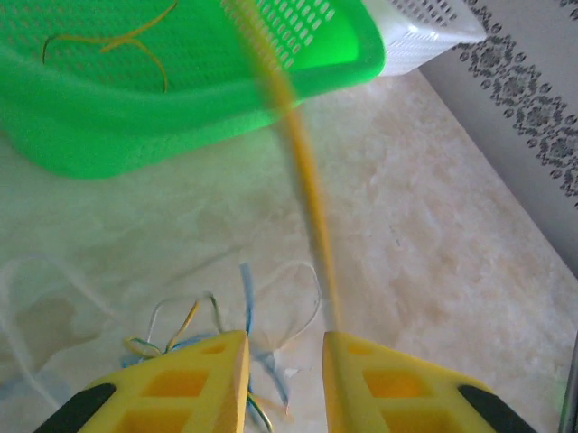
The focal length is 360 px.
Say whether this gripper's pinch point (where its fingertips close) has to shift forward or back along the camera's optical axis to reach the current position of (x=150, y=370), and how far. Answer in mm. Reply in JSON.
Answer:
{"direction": "back", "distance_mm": 24}

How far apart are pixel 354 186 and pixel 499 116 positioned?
0.408 meters

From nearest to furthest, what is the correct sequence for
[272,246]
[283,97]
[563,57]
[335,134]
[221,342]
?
1. [221,342]
2. [283,97]
3. [272,246]
4. [335,134]
5. [563,57]

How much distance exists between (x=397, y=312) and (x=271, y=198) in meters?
0.132

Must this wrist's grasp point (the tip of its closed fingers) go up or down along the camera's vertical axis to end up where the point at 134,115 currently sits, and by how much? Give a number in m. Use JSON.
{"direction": "up", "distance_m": 0.067}

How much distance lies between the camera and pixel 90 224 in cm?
18.2

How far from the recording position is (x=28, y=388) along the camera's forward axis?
140mm

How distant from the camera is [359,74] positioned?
0.699ft

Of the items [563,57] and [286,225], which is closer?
[286,225]

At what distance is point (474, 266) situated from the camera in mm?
369

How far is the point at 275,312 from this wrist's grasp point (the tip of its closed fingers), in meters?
0.125

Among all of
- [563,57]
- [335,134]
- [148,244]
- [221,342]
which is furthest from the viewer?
[563,57]

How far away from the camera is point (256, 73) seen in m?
0.307

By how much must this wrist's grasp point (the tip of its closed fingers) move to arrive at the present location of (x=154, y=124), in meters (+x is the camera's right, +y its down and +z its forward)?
(-0.043, -0.065, 0.022)

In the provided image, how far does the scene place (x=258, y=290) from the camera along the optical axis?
21.7 centimetres

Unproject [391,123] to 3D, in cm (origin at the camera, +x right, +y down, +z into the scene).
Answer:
(12.9, -11.4, 42.0)

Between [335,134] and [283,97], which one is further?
[335,134]

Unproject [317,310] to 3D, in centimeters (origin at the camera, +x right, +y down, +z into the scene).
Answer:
(2.3, 6.0, 23.4)

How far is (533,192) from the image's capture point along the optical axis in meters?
0.573

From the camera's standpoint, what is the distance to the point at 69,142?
149 millimetres

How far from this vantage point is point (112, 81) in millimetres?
226

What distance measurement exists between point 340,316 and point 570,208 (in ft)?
1.691

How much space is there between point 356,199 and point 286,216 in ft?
0.272

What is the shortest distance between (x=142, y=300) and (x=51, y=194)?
71 millimetres

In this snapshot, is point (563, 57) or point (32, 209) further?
point (563, 57)

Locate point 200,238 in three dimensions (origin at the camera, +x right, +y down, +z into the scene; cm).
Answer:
(-4.9, 1.1, 21.3)

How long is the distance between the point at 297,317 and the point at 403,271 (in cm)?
12.3
